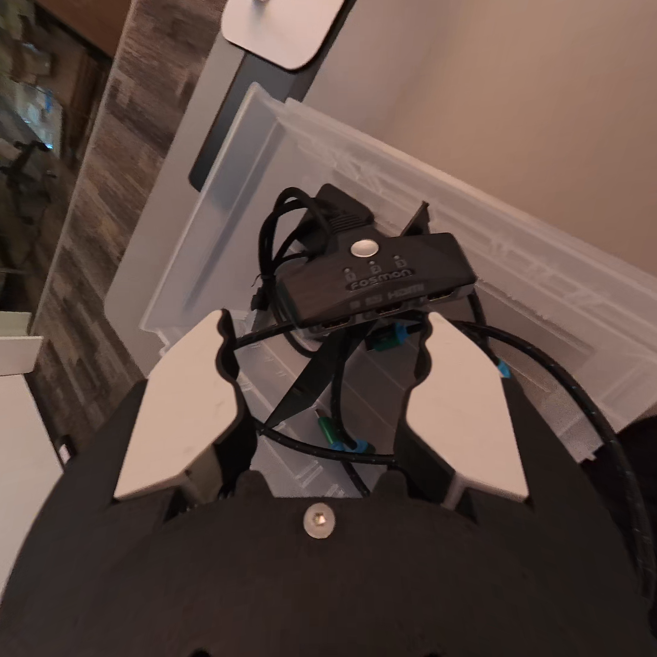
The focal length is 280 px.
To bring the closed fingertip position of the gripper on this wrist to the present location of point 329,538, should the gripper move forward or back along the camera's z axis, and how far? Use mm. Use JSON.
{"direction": "back", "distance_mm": 95}

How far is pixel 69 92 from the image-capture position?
182.0 centimetres

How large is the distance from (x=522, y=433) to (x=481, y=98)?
0.261m

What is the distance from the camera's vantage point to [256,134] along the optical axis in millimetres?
203

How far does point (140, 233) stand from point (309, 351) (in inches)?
13.91

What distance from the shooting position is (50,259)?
2.308 m

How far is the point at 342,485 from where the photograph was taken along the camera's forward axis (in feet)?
0.708

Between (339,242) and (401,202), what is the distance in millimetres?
68

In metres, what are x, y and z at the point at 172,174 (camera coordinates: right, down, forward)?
(-0.218, -0.216, 0.387)

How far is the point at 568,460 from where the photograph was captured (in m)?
0.063

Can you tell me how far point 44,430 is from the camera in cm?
219.1

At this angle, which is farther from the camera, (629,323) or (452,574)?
(629,323)

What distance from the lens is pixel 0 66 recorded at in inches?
112.87

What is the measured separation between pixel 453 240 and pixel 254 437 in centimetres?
13.4

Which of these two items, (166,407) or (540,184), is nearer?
(166,407)

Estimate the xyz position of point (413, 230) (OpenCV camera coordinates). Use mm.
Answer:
(51, -58, 164)

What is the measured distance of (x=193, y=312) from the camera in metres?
0.290

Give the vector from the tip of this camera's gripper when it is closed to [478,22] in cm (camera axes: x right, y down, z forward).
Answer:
(11.8, -23.1, 7.2)

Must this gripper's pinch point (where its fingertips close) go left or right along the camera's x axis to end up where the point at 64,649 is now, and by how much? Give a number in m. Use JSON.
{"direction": "left", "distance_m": 0.035}

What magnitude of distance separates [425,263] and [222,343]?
0.101m

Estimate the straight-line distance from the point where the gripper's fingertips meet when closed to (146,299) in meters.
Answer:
0.389

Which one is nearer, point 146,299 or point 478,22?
point 478,22

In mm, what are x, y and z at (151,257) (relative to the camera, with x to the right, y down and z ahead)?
(-262, -106, 408)

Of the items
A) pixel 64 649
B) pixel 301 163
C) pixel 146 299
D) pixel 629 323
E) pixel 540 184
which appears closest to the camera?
pixel 64 649

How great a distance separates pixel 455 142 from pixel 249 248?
0.226 metres

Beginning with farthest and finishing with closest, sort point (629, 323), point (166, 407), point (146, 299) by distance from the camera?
1. point (146, 299)
2. point (629, 323)
3. point (166, 407)

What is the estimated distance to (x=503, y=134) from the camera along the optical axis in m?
0.208
